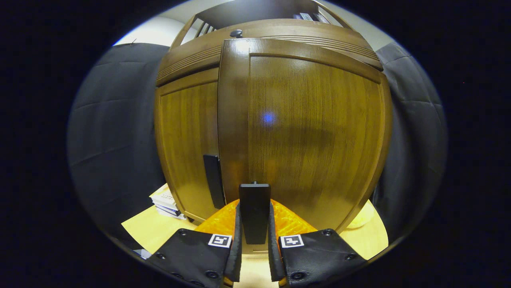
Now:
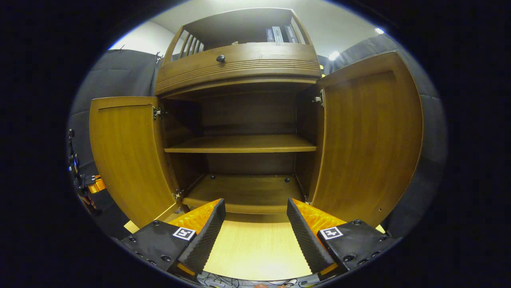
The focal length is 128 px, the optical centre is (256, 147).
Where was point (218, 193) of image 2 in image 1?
hidden
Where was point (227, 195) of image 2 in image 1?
hidden
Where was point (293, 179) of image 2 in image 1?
hidden
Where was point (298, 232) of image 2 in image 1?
on the gripper
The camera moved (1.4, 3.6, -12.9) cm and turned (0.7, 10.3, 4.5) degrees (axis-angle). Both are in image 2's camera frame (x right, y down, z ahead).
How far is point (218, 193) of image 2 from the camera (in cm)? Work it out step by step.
In image 1: hidden, so can't triangulate
Estimated depth ≈ 56.1 cm
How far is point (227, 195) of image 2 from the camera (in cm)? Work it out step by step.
In image 1: hidden, so can't triangulate
Estimated depth ≈ 54.0 cm
